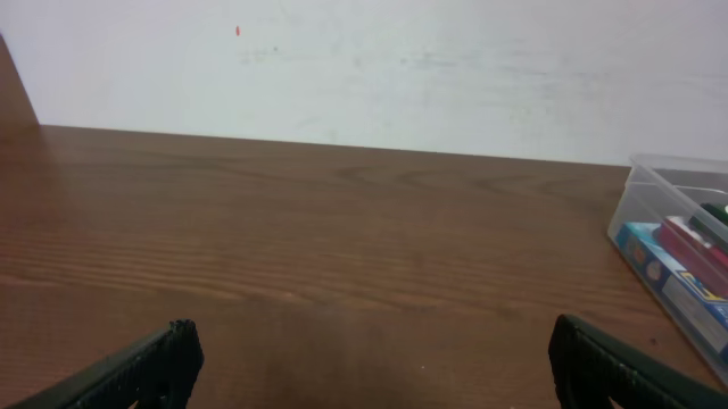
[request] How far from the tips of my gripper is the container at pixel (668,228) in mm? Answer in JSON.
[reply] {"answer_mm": 403}
